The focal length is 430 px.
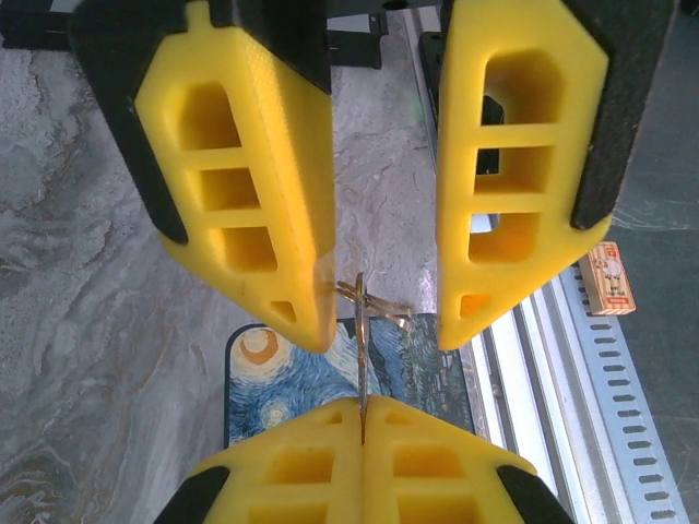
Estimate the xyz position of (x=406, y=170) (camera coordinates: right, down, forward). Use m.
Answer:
(0.047, -0.082, 0.385)

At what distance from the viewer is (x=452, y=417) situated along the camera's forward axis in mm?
225

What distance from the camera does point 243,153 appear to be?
66 millimetres

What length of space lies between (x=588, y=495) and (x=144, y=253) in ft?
1.18

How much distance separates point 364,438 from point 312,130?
2.41 inches

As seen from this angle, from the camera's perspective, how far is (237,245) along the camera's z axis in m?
0.08

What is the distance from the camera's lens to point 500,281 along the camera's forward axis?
0.07 m

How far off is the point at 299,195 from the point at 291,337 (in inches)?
1.17

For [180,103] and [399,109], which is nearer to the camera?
[180,103]

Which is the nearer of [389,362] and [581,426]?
[389,362]

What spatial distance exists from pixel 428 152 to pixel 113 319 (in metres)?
0.29

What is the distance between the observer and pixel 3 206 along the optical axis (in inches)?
12.93

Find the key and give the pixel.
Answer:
[362, 371]

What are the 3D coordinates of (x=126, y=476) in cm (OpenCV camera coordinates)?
(-14.2, 13.3, 26.3)

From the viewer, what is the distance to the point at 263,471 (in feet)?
0.21

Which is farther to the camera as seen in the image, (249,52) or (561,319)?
(561,319)

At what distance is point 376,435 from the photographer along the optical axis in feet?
0.24

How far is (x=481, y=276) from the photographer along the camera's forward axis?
0.240 ft
